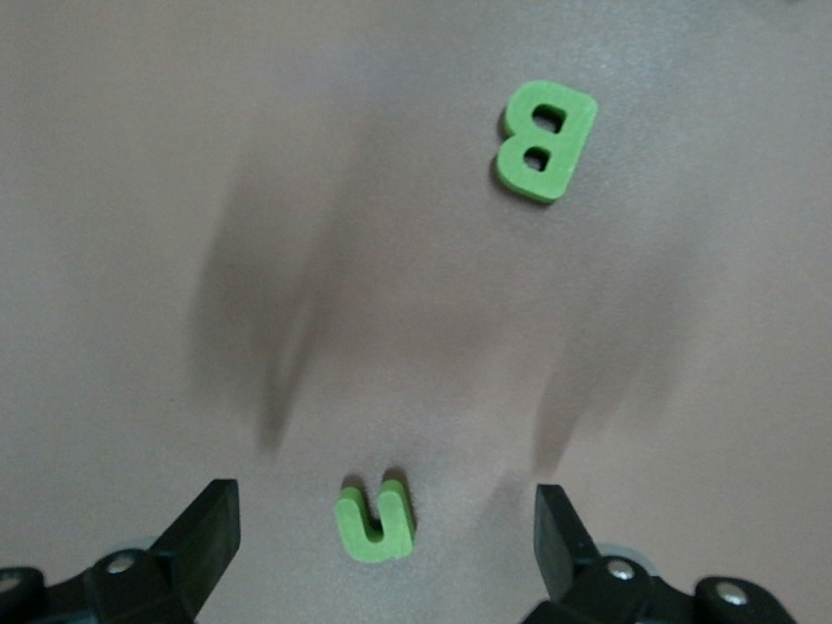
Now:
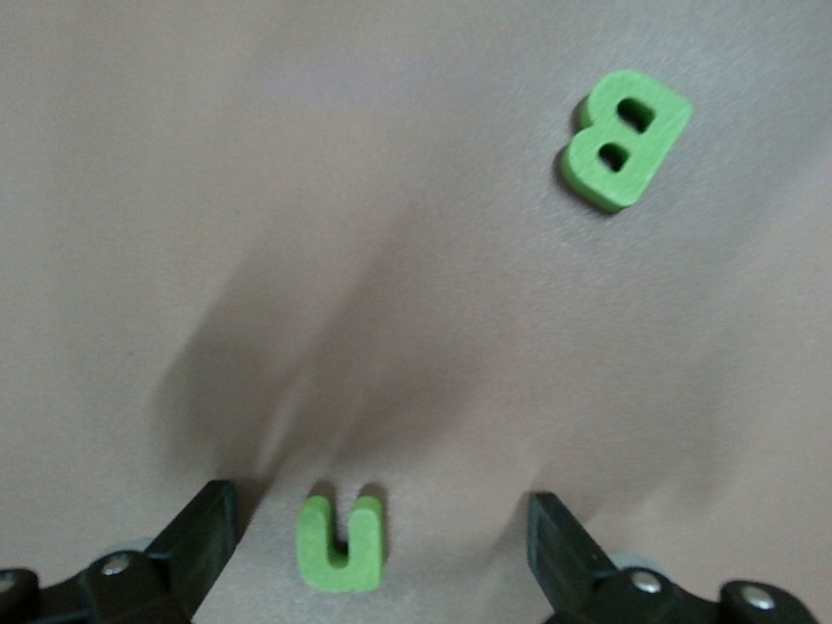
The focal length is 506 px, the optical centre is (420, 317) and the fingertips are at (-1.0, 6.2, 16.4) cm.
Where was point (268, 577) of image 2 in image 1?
[323, 559]
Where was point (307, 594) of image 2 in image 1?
[357, 567]
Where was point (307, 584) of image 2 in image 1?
[355, 559]
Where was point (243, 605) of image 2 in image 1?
[308, 584]
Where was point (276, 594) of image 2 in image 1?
[332, 572]
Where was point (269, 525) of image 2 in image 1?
[315, 517]
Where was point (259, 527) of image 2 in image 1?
[306, 519]
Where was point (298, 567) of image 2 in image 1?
[344, 547]
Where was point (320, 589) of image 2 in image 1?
[366, 561]
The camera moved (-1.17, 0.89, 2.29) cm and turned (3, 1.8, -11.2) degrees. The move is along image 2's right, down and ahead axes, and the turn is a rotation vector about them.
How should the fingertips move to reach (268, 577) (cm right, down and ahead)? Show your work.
Match in image 1: (323, 559)
Lens distortion: small
Without the rotation = (323, 559) rotated by (-3, -1.8, 11.2) degrees = (254, 568)
Parallax in x = 254 − 268 = -14 px
Pixels from centre = 254 − 420 = -166 px
Depth = (focal length × move right − pixels from centre × move ahead) ÷ parallax = (506 × (-1.17) − (-166) × 2.29) ÷ (-14) = (-592.02 − (-380.14)) ÷ (-14) = -211.88 ÷ (-14) = 15.1 cm
Right of the camera ≈ -4.6 cm
Down from the camera ≈ 7.9 cm
Offset = (right, down, depth) − fingertips = (-4.6, 7.9, 15.1) − (-1.0, 6.2, 16.4) = (-3.6, 1.7, -1.3) cm
If I closed now, would that point be between the fingertips? maybe
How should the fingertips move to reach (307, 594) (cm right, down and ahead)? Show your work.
Match in image 1: (357, 567)
Lens distortion: small
Without the rotation = (357, 567) rotated by (-3, -1.8, 11.2) degrees = (287, 583)
Parallax in x = 287 − 307 = -20 px
Pixels from centre = 287 − 420 = -133 px
Depth = (focal length × move right − pixels from centre × move ahead) ÷ parallax = (506 × (-1.17) − (-133) × 2.29) ÷ (-20) = (-592.02 − (-304.57)) ÷ (-20) = -287.45 ÷ (-20) = 14.4 cm
Right of the camera = (x − centre x) × depth ÷ focal length = (307 − 420) × 14.4 ÷ 506 = -3.2 cm
Down from the camera = (y − centre y) × depth ÷ focal length = (594 − 317) × 14.4 ÷ 506 = 7.9 cm
Offset = (right, down, depth) − fingertips = (-3.2, 7.9, 14.4) − (-1.0, 6.2, 16.4) = (-2.2, 1.7, -2.0) cm
If I closed now, would that point be between the fingertips? maybe
